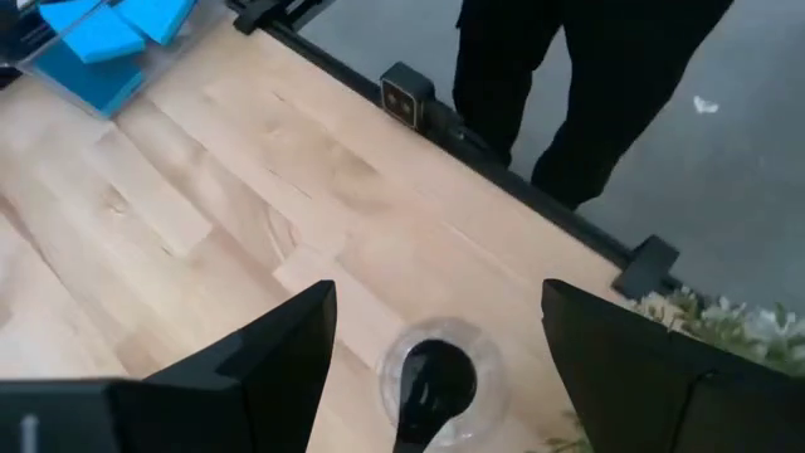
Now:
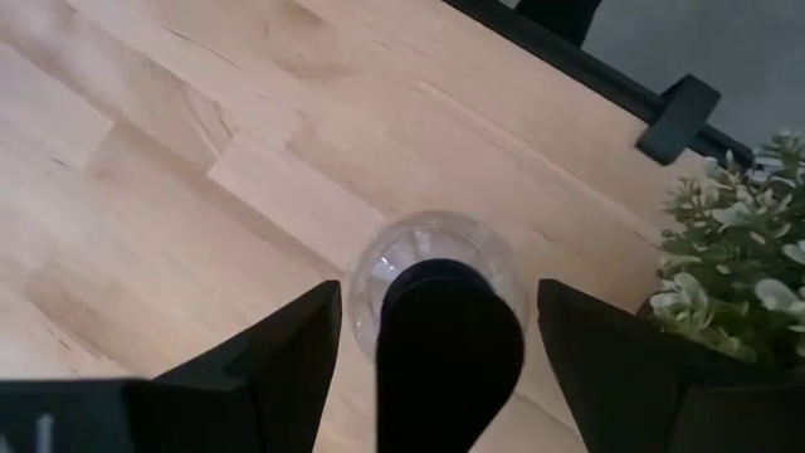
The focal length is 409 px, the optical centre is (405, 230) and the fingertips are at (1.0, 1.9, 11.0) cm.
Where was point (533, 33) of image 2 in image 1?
[537, 197]
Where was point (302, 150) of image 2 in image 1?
[347, 263]
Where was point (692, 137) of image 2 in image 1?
[657, 283]
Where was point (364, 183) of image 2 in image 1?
[390, 293]
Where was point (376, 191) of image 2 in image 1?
[399, 301]
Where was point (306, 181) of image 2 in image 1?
[346, 288]
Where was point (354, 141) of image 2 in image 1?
[387, 260]
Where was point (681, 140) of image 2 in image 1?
[648, 284]
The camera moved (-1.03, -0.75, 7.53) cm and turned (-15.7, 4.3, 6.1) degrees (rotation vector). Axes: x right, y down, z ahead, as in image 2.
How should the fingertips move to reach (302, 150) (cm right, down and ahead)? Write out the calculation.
In image 1: (347, 263)
Lens distortion: small
Without the rotation = (347, 263) rotated by (15.7, -4.3, -6.1) degrees = (312, 158)
Shift in x = 312 - 302 = 10 px
Pixels from centre = 312 - 405 = -93 px
Depth = (focal length * move right - pixels from centre * move ahead) / shift = (409 * (-1.03) - (-93) * 7.53) / 10 = (-421.27 - (-700.29)) / 10 = 279.02 / 10 = 27.9 cm
Right of the camera = (x - centre x) * depth / focal length = (302 - 405) * 27.9 / 409 = -7.0 cm
Down from the camera = (y - centre y) * depth / focal length = (150 - 230) * 27.9 / 409 = -5.5 cm
From the fingertips = (right, down, depth) - fingertips = (-7.0, -5.5, 27.9) - (1.0, 1.9, 11.0) = (-8.0, -7.4, 16.9) cm
Would the fingertips close on that exact spot? no
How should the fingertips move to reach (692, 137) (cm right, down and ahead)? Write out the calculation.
In image 1: (657, 283)
Lens distortion: small
Without the rotation = (657, 283) rotated by (15.7, -4.3, -6.1) degrees = (617, 146)
Shift in x = 617 - 692 = -75 px
Pixels from centre = 617 - 405 = 212 px
Depth = (focal length * move right - pixels from centre * move ahead) / shift = (409 * (-1.03) - 212 * 7.53) / (-75) = (-421.27 - 1596.36) / (-75) = -2017.63 / (-75) = 26.9 cm
Right of the camera: about 19.1 cm
Down from the camera: about -6.2 cm
From the fingertips = (right, down, depth) - fingertips = (19.1, -6.2, 26.9) - (1.0, 1.9, 11.0) = (18.1, -8.1, 15.9) cm
Would the fingertips close on that exact spot? no
